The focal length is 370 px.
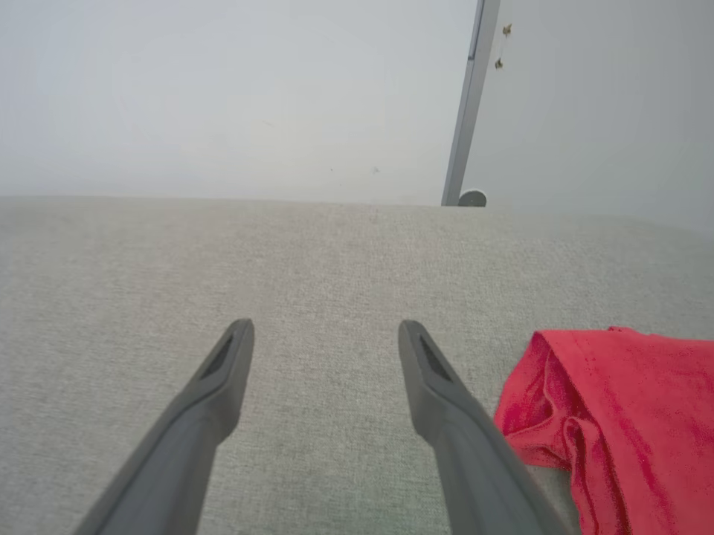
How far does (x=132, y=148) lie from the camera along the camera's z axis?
0.531 metres

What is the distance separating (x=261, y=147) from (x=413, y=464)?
1.551 feet

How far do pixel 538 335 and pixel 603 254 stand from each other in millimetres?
149

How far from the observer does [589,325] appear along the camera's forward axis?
244mm

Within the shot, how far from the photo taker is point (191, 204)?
1.199 feet

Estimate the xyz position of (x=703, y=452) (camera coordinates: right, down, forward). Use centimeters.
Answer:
(13.5, 7.2, 15.0)

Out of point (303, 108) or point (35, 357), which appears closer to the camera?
point (35, 357)

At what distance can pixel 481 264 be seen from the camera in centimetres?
29.0

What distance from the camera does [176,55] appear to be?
450mm

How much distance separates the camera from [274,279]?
26.0cm

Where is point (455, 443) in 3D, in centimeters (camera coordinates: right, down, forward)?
(2.0, 3.6, 7.7)

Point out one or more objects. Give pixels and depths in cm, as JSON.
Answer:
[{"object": "garment", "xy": [657, 416], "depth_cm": 16.1}]

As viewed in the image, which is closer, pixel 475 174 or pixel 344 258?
pixel 344 258

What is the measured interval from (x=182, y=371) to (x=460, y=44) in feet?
1.488

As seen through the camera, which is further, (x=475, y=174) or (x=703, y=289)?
(x=475, y=174)

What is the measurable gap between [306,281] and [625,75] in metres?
0.525

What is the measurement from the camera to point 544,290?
269mm

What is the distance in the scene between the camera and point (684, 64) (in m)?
0.481
